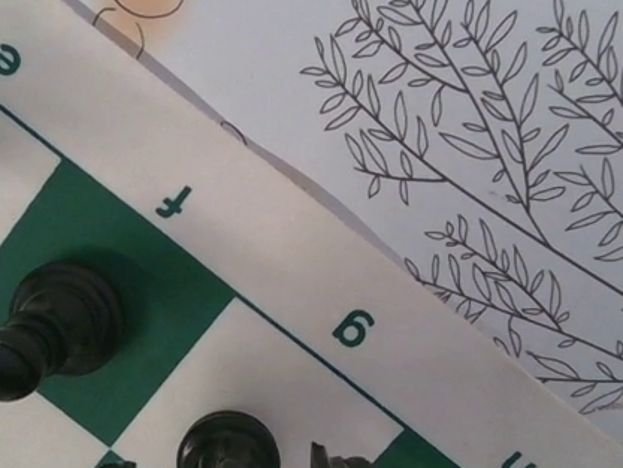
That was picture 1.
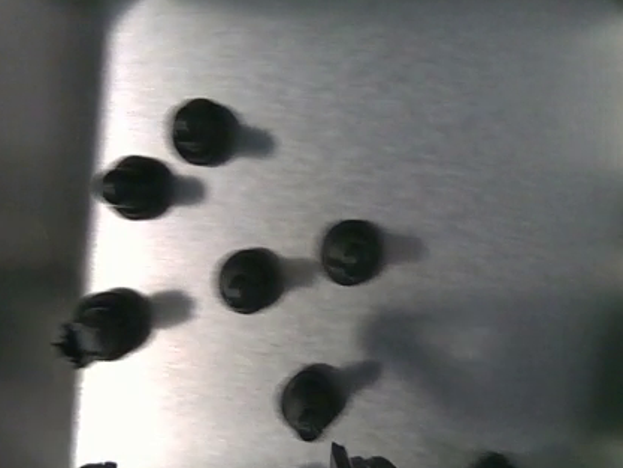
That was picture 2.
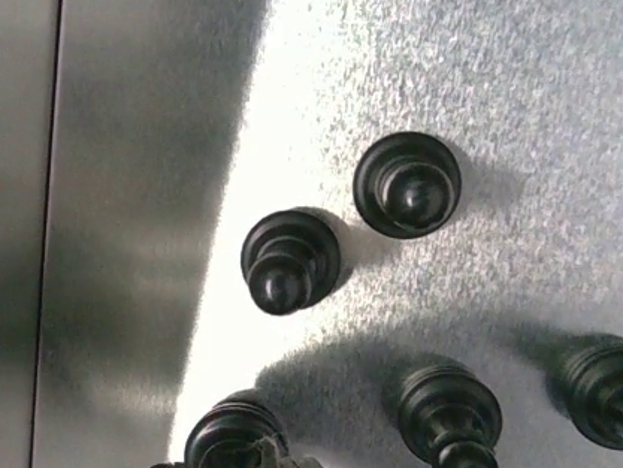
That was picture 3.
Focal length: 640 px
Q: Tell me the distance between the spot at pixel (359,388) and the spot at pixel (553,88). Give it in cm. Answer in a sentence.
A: The estimated distance from the spot at pixel (553,88) to the spot at pixel (359,388) is 5.5 centimeters.
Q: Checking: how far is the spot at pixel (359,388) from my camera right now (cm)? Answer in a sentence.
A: Relative to the camera, the spot at pixel (359,388) sits at a depth of 10.8 centimeters.
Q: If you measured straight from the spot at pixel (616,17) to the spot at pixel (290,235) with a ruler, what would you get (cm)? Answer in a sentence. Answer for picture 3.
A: The spot at pixel (616,17) and the spot at pixel (290,235) are 5.5 centimeters apart.
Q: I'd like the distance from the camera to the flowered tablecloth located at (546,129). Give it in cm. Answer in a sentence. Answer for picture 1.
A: The z-distance from the camera to the flowered tablecloth located at (546,129) is 11.1 centimeters.
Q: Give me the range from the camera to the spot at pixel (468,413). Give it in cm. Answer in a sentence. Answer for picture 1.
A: From where the picture was taken, the spot at pixel (468,413) is about 11.4 centimeters away.
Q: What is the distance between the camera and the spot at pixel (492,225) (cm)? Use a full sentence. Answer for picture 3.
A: The distance from the camera to the spot at pixel (492,225) comes out to 10.3 centimeters.
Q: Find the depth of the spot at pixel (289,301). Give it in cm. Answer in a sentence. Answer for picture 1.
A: The picture puts the spot at pixel (289,301) at a depth of 11.0 centimeters.
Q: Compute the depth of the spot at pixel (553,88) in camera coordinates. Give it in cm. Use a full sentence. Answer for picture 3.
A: The distance from the camera to the spot at pixel (553,88) comes out to 10.0 centimeters.
